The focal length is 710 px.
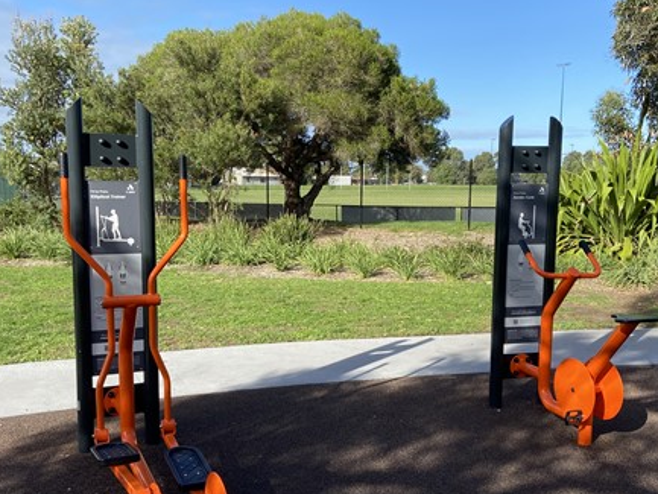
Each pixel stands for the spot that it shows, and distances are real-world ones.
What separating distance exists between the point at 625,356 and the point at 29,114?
13720mm

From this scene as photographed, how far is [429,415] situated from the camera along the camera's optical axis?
481 centimetres

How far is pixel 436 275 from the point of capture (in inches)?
472

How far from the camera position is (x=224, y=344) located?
697 cm

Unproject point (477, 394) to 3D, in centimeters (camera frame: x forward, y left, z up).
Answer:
(533, -113, -112)

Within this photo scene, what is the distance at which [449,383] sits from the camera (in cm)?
560

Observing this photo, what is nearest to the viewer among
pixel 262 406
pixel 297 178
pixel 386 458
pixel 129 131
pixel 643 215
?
pixel 386 458

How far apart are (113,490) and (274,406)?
1552 mm

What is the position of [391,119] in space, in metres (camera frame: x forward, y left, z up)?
(18.86, -1.64, 3.34)

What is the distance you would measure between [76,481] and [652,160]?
1187cm

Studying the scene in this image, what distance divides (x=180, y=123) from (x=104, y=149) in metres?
12.5

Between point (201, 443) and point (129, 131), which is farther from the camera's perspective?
point (129, 131)

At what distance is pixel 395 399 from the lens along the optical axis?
517 cm

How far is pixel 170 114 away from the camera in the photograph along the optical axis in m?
16.2

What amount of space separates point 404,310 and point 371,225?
40.1 feet

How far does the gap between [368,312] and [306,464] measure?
4.77 metres

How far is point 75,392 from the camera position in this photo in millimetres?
5230

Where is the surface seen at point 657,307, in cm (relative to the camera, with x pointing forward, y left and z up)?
(922, -427, -79)

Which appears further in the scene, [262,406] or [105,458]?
[262,406]

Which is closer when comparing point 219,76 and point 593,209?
point 593,209

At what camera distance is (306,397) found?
518cm

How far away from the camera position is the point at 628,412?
16.2 feet

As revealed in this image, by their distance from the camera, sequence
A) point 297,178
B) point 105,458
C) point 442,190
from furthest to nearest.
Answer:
1. point 442,190
2. point 297,178
3. point 105,458
